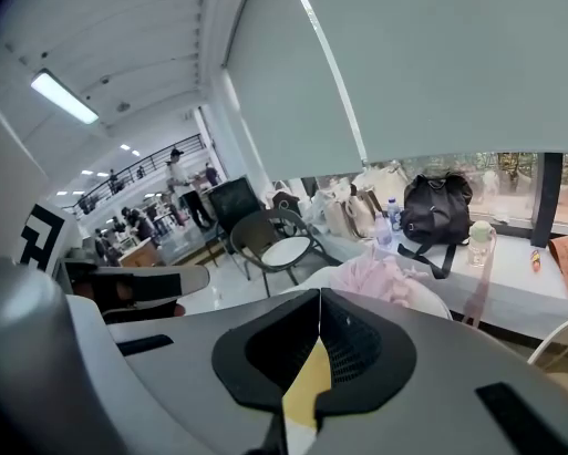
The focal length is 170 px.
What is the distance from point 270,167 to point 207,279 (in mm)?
1976

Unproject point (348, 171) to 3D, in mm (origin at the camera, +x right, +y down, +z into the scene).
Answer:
(379, -340, 910)

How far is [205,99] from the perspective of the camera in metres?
2.457

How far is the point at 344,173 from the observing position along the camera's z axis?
0.948m

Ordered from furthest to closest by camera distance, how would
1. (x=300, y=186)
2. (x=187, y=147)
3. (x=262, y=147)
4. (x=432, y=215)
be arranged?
1. (x=187, y=147)
2. (x=262, y=147)
3. (x=300, y=186)
4. (x=432, y=215)

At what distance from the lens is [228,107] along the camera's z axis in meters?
1.911

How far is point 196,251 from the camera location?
2729 mm

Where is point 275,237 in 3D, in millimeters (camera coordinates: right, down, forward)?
(-72, 81, 1371)

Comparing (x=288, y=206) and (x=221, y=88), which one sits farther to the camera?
(x=221, y=88)

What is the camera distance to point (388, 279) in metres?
0.423

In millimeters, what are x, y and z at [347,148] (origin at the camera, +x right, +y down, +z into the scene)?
(343, -444, 825)

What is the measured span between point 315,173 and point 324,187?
387 mm

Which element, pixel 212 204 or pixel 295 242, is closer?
pixel 295 242

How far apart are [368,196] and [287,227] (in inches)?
42.15

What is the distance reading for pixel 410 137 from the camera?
0.487 meters

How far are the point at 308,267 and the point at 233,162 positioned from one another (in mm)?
2244

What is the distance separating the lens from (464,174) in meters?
0.453

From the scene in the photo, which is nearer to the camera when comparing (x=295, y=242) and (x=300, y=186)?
(x=295, y=242)

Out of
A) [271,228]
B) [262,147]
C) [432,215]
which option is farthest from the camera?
[262,147]

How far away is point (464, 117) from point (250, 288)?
6.179 feet

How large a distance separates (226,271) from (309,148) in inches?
69.54

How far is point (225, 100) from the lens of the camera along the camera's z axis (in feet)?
6.139

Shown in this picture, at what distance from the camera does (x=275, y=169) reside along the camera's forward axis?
1.903m
